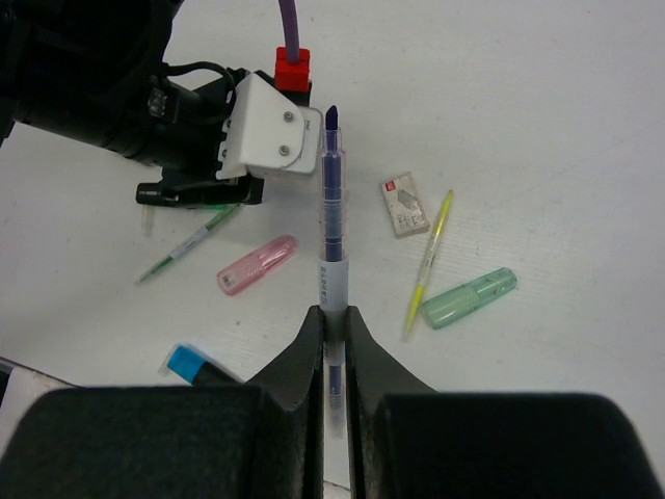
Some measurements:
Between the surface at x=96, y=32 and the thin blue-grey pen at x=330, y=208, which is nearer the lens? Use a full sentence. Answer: Weighing the thin blue-grey pen at x=330, y=208 against the surface at x=96, y=32 for camera distance, the nearer is the thin blue-grey pen at x=330, y=208.
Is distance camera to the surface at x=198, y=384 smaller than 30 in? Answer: yep
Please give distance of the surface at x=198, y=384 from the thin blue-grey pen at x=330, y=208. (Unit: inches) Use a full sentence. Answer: Measured point to point, the surface at x=198, y=384 and the thin blue-grey pen at x=330, y=208 are 13.2 in apart.
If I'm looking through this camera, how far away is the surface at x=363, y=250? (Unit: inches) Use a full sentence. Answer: Looking through the camera, the surface at x=363, y=250 is about 15.4 in away.
